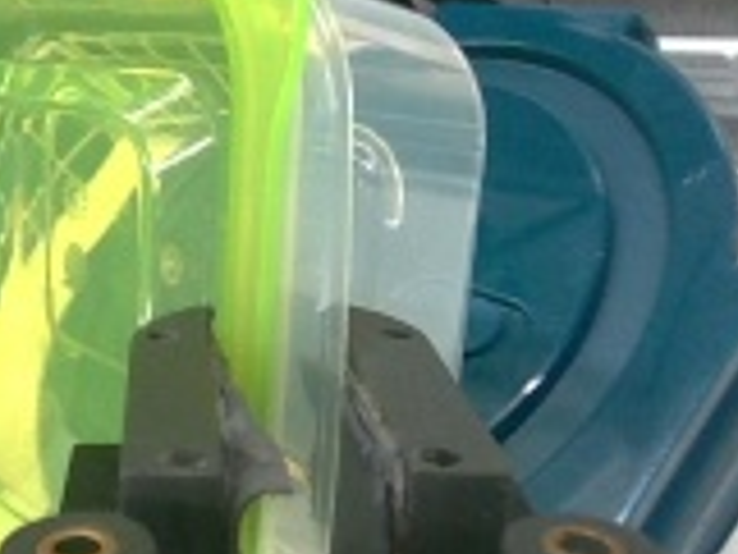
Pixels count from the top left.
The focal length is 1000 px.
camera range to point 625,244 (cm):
18.1
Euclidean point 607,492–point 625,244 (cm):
4.7
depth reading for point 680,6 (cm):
146.8
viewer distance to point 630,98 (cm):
20.0
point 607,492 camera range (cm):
15.3
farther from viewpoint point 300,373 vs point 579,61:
point 579,61
